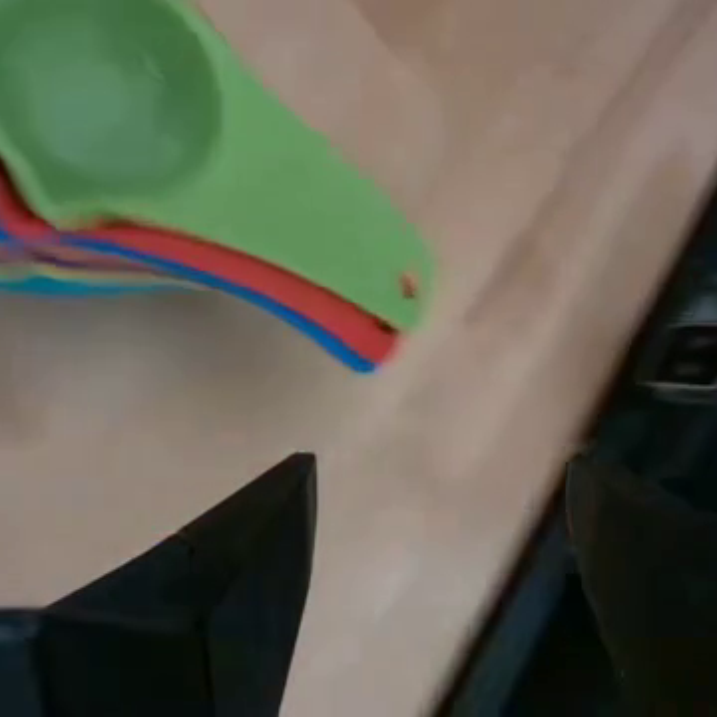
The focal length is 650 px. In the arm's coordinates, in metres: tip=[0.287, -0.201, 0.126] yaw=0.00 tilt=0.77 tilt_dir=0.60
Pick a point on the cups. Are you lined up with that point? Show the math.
Cups: at (116, 162)
Where the gripper would land if it went straight down: (157, 442)
Offset right in the image ≈ -0.033 m
Offset up in the image ≈ 0.070 m
Image right, in the arm's axes = (cos(yaw), sin(yaw)) = (cos(0.00), sin(0.00)) = (1.000, 0.000)
Image up, in the arm's axes = (-sin(yaw), cos(yaw)) = (0.000, 1.000)
Move = offset right × image right + offset up × image up = -0.033 × (1.000, 0.000) + 0.070 × (0.000, 1.000) = (-0.033, 0.070) m
Target = tip + move = (0.287, -0.201) + (-0.033, 0.070) = (0.254, -0.131) m
Length of the move = √((-0.033)² + 0.070²) = 0.077 m
Lined up (within 0.02 m)? 0.077 ≥ 0.02, so no
